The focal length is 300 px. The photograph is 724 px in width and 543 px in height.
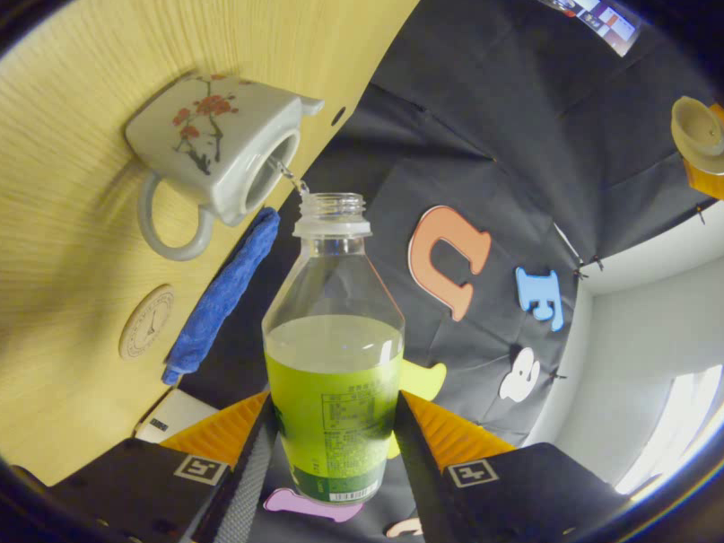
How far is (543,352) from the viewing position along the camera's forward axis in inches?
42.01

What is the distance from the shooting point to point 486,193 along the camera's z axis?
3.095 ft

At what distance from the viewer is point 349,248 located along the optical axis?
0.117 meters

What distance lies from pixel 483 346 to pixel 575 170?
800 millimetres

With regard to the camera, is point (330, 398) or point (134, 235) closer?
point (330, 398)

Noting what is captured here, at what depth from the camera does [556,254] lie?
1.164m

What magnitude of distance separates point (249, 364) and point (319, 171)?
578 mm

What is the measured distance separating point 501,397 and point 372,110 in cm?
125.4

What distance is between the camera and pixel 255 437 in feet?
0.291

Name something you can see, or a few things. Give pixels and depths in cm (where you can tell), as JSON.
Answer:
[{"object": "round coaster", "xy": [146, 323]}, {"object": "open white teapot", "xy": [212, 154], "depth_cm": 8.2}, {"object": "clear water bottle", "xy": [334, 334]}, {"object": "teapot lid", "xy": [701, 131]}]

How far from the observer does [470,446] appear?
0.272ft

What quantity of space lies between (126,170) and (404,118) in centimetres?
94.3

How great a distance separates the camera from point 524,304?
1.009 metres

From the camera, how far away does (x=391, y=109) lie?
2.696 feet

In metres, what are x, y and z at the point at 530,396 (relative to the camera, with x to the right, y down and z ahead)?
(0.777, 0.636, 1.019)

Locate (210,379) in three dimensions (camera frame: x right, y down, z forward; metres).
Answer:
(-0.349, 0.289, 0.559)

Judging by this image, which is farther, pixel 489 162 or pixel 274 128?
pixel 489 162

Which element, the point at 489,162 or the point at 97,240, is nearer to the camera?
the point at 97,240
